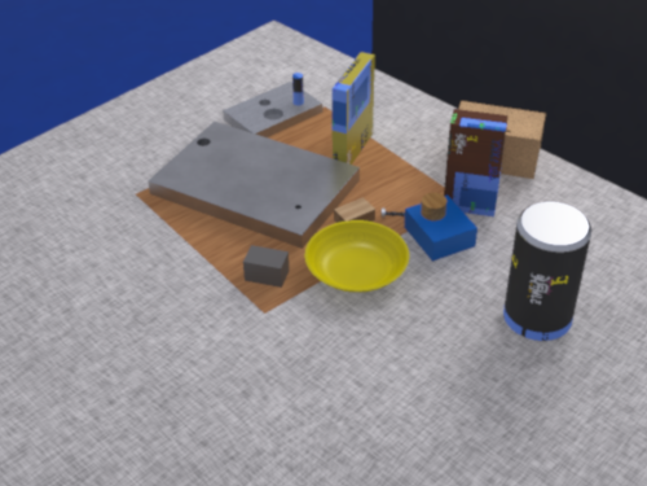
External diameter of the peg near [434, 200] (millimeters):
26
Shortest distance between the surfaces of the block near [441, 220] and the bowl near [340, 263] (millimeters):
23
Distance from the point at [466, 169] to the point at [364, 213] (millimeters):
118
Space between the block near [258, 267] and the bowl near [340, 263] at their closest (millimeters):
16
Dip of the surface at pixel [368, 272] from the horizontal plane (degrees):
0
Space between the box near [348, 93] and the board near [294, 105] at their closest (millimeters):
61
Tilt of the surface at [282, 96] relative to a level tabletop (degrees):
0
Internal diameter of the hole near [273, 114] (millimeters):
25
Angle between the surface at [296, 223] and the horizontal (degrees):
0
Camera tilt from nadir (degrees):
49
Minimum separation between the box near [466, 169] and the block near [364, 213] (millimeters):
76
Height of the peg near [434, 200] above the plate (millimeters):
17
